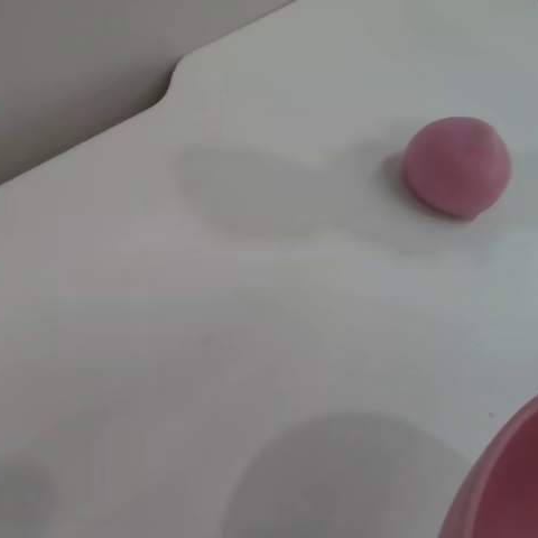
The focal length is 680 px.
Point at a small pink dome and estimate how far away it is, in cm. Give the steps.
Position in the image: (458, 165)
Edges: (422, 129), (495, 202)
Size in the image = √((495 − 422)² + (202 − 129)²) = 103 px
True size ≈ 6.5 cm
Distance from the camera = focal length × true size / size in the image = 680 × 6.5 / 103 = 42.9 cm
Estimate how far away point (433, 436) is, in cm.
33.8
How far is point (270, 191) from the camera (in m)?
0.411
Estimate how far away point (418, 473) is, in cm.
32.4
